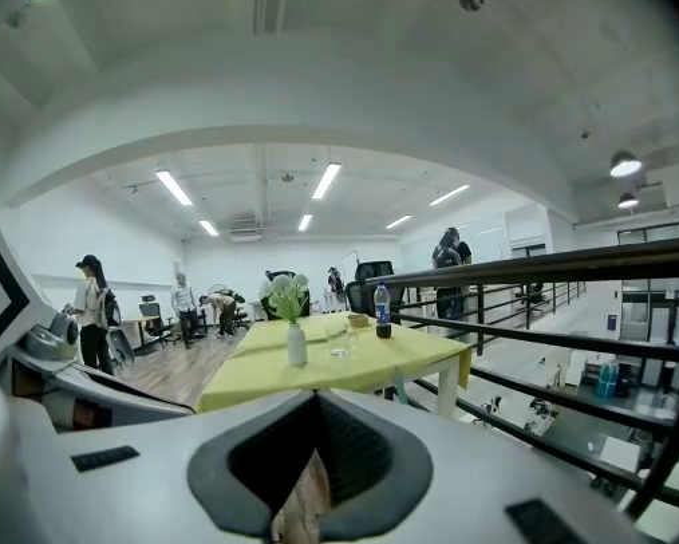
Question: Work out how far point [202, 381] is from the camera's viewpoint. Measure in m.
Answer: 1.903 m

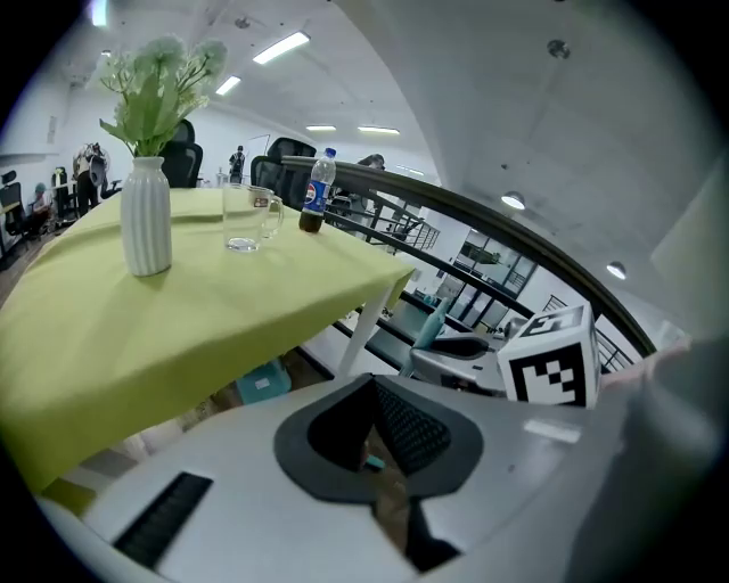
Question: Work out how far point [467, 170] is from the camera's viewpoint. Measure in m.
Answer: 3.298 m

